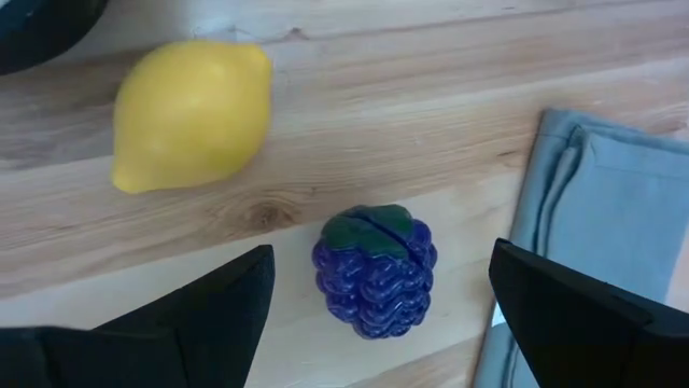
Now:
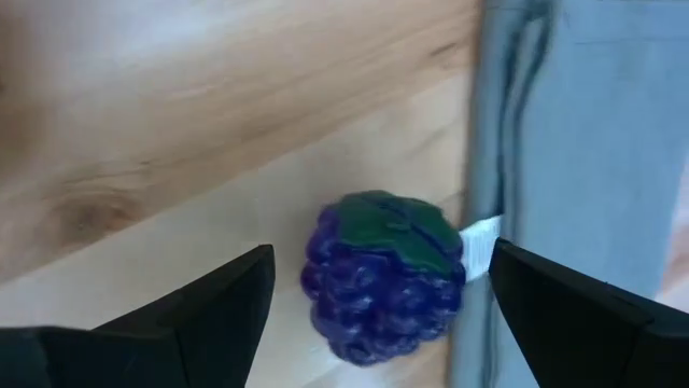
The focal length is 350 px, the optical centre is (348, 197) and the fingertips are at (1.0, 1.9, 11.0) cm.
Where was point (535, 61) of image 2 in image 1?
[570, 174]
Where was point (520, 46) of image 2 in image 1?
[560, 162]
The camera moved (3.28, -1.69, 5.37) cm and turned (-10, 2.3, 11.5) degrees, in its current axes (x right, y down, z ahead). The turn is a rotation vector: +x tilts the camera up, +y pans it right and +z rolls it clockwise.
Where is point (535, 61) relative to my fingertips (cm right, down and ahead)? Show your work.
In image 1: (570, 174)
Lens distortion: small
With the camera's turn undone = (570, 174) rotated by (10, -2.3, -11.5) degrees = (544, 69)
Shift in x = 544 − 535 = 9 px, too small to triangulate
Depth ≈ 12.1 cm
Right of the camera = (x − centre x) × depth / focal length = (535 − 348) × 12.1 / 350 = 6.5 cm
Down from the camera = (y − centre y) × depth / focal length = (61 − 197) × 12.1 / 350 = -4.7 cm
From the fingertips = (right, down, depth) − fingertips = (6.5, -4.7, 12.1) − (1.0, 1.9, 11.0) = (5.5, -6.6, 1.1) cm
Between the fingers? no
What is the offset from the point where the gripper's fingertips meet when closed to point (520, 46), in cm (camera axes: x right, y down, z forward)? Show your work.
In image 1: (560, 162)
Lens distortion: small
With the camera's turn undone = (560, 162) rotated by (10, -2.3, -11.5) degrees = (533, 59)
Shift in x = 533 − 520 = 13 px
Pixels from centre = 533 − 348 = 185 px
Depth = (focal length × move right − pixels from centre × move ahead) / shift = (350 × 3.28 − 185 × 5.37) / 13 = (1148 − 993.45) / 13 = 154.55 / 13 = 11.9 cm
Right of the camera = (x − centre x) × depth / focal length = (520 − 348) × 11.9 / 350 = 5.8 cm
Down from the camera = (y − centre y) × depth / focal length = (46 − 197) × 11.9 / 350 = -5.1 cm
From the fingertips = (right, down, depth) − fingertips = (5.8, -5.1, 11.9) − (1.0, 1.9, 11.0) = (4.8, -7.0, 0.9) cm
Between the fingers? no
